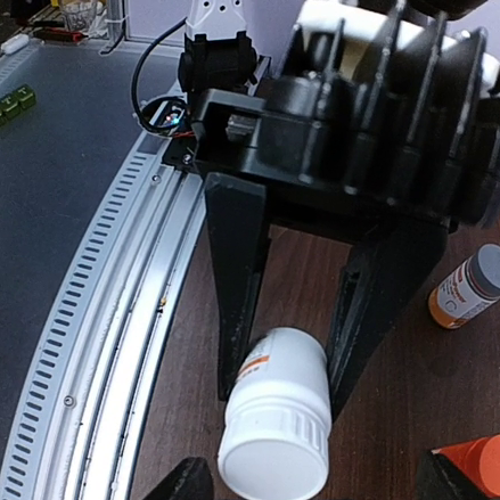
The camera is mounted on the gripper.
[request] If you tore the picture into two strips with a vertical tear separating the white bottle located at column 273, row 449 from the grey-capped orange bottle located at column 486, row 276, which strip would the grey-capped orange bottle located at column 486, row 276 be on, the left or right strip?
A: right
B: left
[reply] A: right
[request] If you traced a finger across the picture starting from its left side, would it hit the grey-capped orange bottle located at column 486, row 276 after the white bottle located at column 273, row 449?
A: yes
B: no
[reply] A: yes
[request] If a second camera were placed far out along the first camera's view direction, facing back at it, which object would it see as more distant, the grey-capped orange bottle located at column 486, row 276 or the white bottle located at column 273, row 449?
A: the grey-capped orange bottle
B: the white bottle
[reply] B: the white bottle
